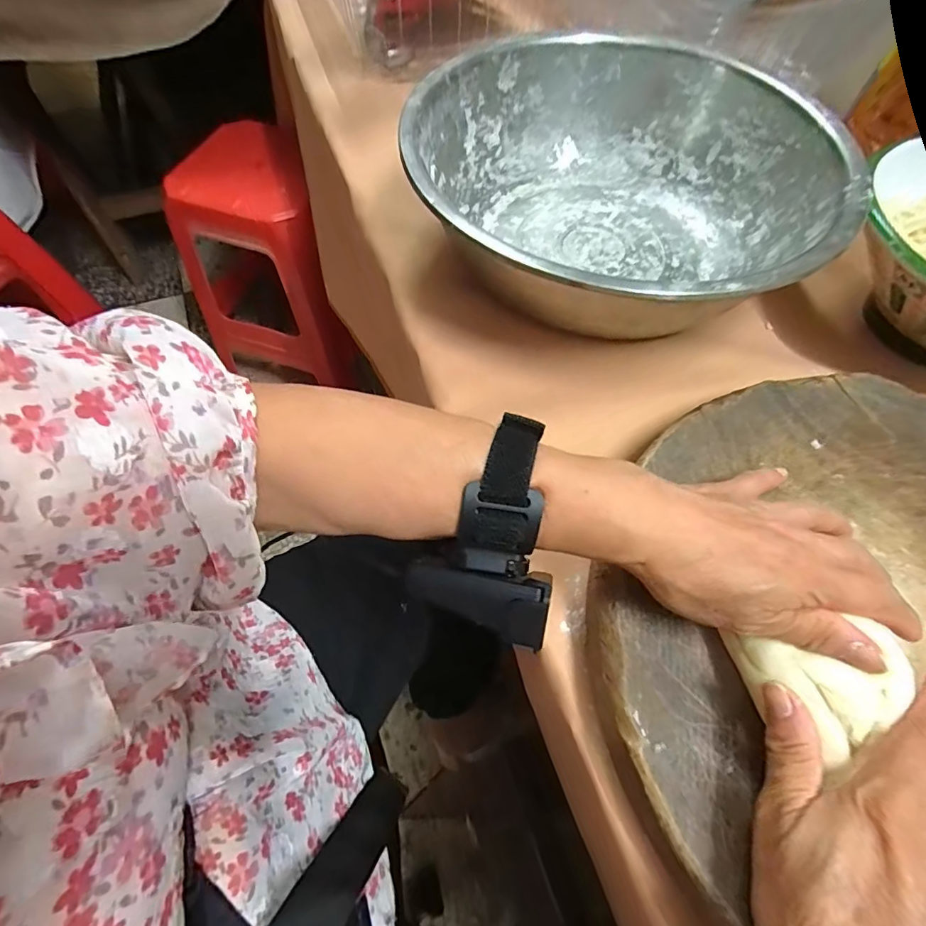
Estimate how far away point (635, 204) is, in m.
0.356
